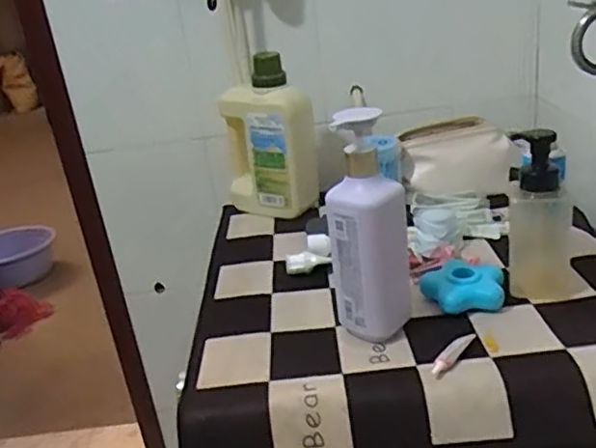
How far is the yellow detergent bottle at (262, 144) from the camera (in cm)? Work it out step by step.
Edges: (259, 51), (283, 218)
Physical span ≈ 28.8 cm
Apparent span = √((283 - 259)² + (218 - 51)²) = 169 px
Focal length ≈ 620 px
Depth = focal length · physical span / apparent span = 620 · 28.8 / 169 = 105.7 cm
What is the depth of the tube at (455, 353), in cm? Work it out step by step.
Edges: (473, 334), (436, 377)
Physical span ≈ 6.1 cm
Apparent span = √((473 - 436)² + (377 - 334)²) = 57 px
Depth = focal length · physical span / apparent span = 620 · 6.1 / 57 = 66.4 cm
